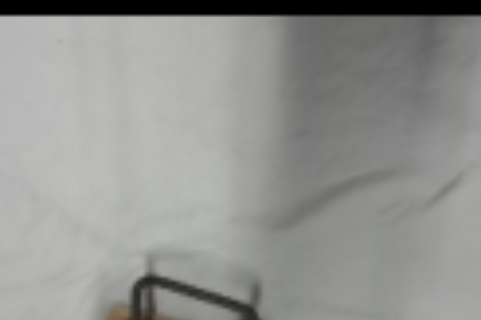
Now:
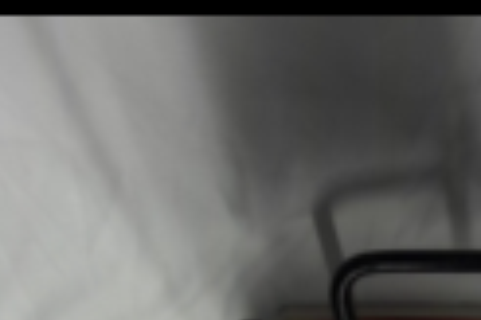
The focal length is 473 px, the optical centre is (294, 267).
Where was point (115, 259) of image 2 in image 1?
[34, 249]
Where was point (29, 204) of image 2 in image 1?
[0, 207]
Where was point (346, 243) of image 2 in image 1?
[156, 278]
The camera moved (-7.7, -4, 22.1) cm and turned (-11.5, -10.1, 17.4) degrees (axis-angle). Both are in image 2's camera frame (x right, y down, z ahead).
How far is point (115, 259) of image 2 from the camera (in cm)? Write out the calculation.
Match in image 1: (34, 249)
Lens distortion: small
Corrected for the turn = (34, 249) rotated by (11.5, 10.1, -17.4) degrees = (123, 221)
Shift in y = 221 - 259 = -38 px
Pixels from centre = 221 - 267 = -46 px
Depth = (focal length · move down - pixels from centre · move ahead) / shift = (473 · (-4) - (-46) · 22.1) / (-38) = (-1892 - (-1016.6)) / (-38) = -875.4 / (-38) = 23.0 cm
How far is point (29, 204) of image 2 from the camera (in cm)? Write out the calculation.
Match in image 1: (0, 207)
Lens distortion: small
Corrected for the turn = (0, 207) rotated by (11.5, 10.1, -17.4) degrees = (81, 193)
Shift in x = 81 - 29 = 52 px
Pixels from centre = 81 - 294 = -213 px
Depth = (focal length · move right - pixels from centre · move ahead) / shift = (473 · (-7.7) - (-213) · 22.1) / 52 = (-3642.1 - (-4707.3)) / 52 = 1065.2 / 52 = 20.5 cm
